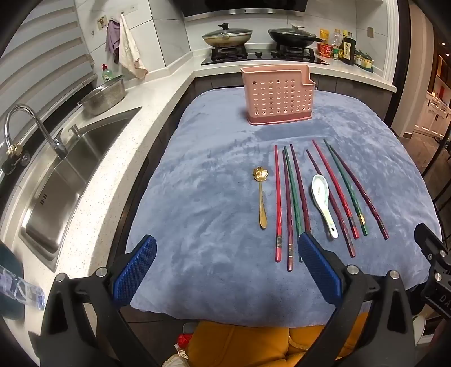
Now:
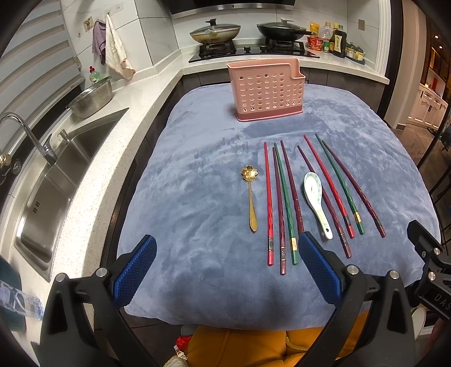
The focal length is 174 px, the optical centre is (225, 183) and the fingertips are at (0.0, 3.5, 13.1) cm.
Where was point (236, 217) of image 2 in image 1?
[247, 214]
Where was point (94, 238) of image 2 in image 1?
[104, 230]
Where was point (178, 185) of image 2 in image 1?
[191, 182]
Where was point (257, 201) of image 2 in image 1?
[267, 201]
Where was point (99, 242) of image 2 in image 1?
[109, 235]
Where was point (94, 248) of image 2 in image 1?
[103, 240]
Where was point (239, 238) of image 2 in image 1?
[249, 234]
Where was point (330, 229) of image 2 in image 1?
[336, 229]
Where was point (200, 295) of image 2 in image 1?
[208, 288]
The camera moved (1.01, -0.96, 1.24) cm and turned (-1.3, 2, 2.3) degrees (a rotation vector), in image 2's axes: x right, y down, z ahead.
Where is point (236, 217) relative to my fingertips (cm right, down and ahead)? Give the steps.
In image 1: (247, 214)
Lens distortion: small
With the camera's turn undone = (247, 214) rotated by (1.3, -2, -2.3) degrees = (242, 209)
Parallax in y = 209 - 217 = -8 px, too small to triangulate
Depth ≈ 26.6 cm
Right of the camera = (x - centre x) × depth / focal length = (236 - 225) × 26.6 / 174 = 1.7 cm
Down from the camera = (y - centre y) × depth / focal length = (217 - 183) × 26.6 / 174 = 5.2 cm
Offset = (right, down, depth) - fingertips = (1.7, 5.2, 26.6) - (0.0, 3.5, 13.1) = (1.7, 1.7, 13.5) cm
Between the fingers? no
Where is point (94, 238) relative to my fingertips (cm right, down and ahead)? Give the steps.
In image 1: (104, 230)
Lens distortion: too large to triangulate
Depth ≈ 22.7 cm
Right of the camera ≈ -22.9 cm
Down from the camera ≈ 9.7 cm
Offset = (right, down, depth) - fingertips = (-22.9, 9.7, 22.7) - (0.0, 3.5, 13.1) = (-22.9, 6.2, 9.6) cm
Between the fingers? no
